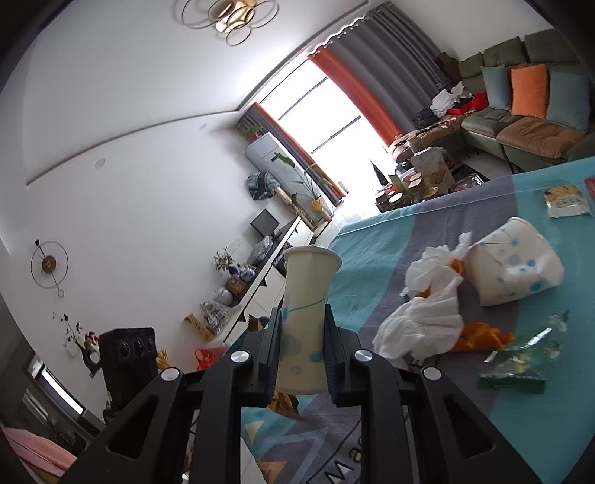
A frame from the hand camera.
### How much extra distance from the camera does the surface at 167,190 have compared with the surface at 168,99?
0.53 m.

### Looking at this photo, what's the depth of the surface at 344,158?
3.63 m.

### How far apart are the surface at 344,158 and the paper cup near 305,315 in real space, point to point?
4.00 m.

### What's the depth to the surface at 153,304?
1.69 m.

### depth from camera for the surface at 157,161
2.20 m.

